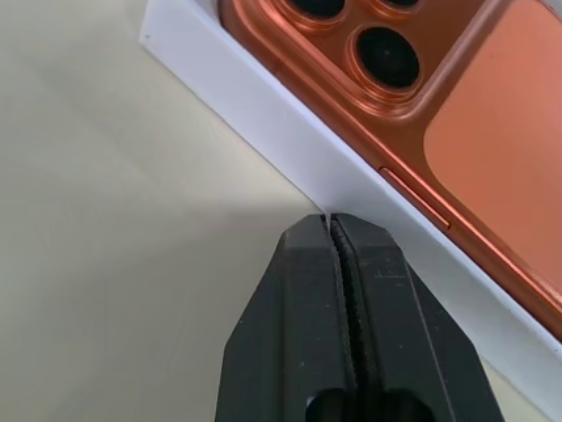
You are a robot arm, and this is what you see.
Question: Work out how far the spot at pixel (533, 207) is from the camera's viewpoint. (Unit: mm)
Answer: The spot at pixel (533, 207) sits about 98 millimeters away.

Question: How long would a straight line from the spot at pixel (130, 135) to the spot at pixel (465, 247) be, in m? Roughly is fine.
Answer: Estimated: 0.07 meters.

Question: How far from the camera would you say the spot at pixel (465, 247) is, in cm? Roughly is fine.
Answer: That's 9 centimeters.

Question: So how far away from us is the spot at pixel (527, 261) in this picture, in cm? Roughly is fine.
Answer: Its depth is about 9 centimeters.

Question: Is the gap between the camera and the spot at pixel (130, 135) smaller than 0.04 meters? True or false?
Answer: False

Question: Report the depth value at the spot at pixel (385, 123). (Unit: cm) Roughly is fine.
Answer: Close to 9 centimeters.

